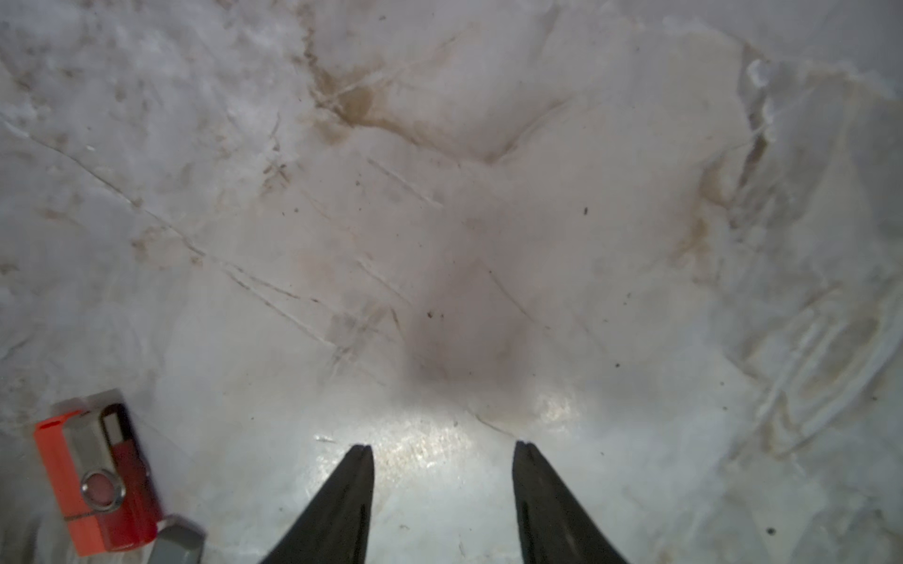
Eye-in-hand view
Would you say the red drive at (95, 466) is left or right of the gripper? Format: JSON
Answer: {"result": "left"}
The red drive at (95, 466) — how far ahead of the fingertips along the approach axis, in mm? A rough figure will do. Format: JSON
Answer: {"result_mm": 16}
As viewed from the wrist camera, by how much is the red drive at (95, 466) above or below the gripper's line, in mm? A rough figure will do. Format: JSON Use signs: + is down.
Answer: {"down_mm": 28}
